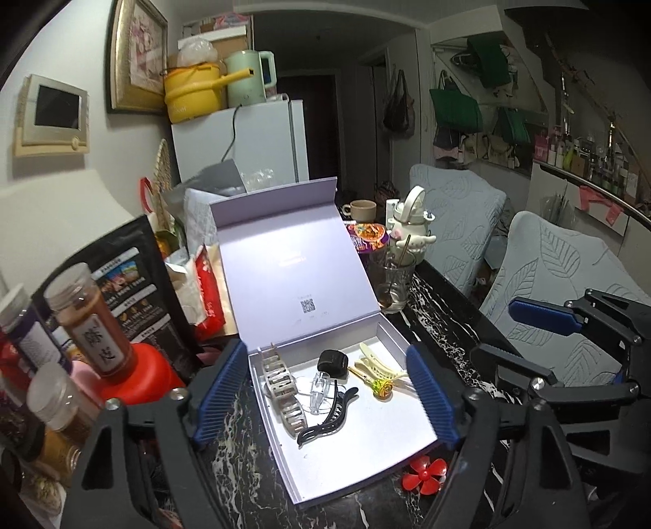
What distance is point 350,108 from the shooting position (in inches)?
115.91

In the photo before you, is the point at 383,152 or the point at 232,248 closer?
the point at 232,248

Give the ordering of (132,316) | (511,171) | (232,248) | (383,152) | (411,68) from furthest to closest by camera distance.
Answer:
(383,152) > (511,171) > (411,68) > (232,248) > (132,316)

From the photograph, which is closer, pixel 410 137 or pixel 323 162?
pixel 410 137

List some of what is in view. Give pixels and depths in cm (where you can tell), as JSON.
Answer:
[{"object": "glass", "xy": [393, 285]}, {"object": "red can", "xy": [138, 366], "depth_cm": 20.2}, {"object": "black ring", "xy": [333, 362]}, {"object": "clear clip", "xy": [317, 388]}, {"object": "open lilac box", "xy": [391, 460]}, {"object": "black hair clip", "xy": [330, 419], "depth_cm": 28.7}]

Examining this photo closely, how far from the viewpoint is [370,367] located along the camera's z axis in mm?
358

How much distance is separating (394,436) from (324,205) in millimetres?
401

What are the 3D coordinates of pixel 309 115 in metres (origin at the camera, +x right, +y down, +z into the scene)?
(-0.212, -2.361, 3.138)

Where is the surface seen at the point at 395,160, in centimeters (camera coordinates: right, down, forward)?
(71.1, -114.8, 222.8)

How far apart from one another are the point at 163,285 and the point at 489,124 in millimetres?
2577

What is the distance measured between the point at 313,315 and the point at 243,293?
0.374ft

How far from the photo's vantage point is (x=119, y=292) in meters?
0.240

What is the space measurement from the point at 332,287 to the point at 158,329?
0.896 feet

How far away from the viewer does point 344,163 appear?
3595 millimetres

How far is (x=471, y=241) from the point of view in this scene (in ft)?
2.183

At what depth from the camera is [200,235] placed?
1.544 feet

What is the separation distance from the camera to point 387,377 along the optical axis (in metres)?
0.340

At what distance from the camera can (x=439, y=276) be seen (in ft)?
1.871
